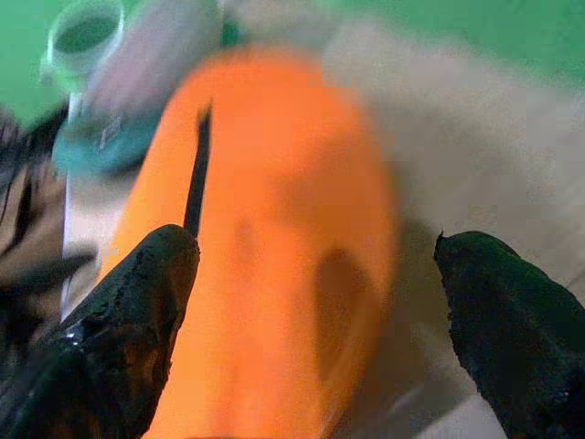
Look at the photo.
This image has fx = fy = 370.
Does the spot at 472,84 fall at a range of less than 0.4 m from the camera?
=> yes
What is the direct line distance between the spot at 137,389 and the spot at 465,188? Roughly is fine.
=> The segment joining the spot at 137,389 and the spot at 465,188 has a length of 0.14 m.
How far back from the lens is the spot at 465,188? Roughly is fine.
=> In this image, the depth of the spot at 465,188 is roughly 0.16 m.
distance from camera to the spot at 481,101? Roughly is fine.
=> As far as I can tell, the spot at 481,101 is 0.18 m from the camera.
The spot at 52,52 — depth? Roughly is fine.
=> The camera's distance to the spot at 52,52 comes out to 0.35 m.
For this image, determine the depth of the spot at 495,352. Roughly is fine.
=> The camera is separated from the spot at 495,352 by 0.07 m.
